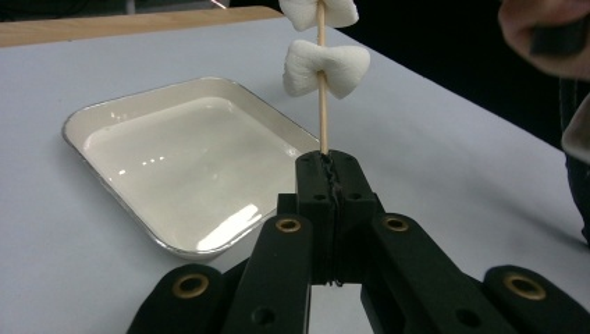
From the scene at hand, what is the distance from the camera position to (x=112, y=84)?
0.271 metres

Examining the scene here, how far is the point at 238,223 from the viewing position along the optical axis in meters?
0.198

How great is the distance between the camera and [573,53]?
6.82 inches

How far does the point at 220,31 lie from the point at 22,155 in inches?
11.58

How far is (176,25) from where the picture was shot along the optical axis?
427mm

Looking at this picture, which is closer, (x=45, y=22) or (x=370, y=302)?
(x=370, y=302)

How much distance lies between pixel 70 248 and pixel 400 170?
0.852ft

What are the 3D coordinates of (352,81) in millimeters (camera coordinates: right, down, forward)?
(31, -47, 164)

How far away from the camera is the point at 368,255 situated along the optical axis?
75mm

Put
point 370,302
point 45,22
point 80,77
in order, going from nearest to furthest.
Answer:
point 370,302, point 80,77, point 45,22

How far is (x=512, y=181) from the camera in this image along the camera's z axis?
0.329 metres

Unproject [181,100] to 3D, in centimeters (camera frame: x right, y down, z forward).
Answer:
(-10.2, -6.0, 27.0)

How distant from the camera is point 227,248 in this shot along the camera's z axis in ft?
0.564

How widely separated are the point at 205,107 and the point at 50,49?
0.524 ft

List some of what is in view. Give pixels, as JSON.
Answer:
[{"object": "skewer", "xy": [322, 105]}]

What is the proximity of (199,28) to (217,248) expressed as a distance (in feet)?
1.120

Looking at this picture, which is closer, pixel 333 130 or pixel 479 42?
pixel 333 130

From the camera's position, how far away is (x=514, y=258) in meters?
0.244
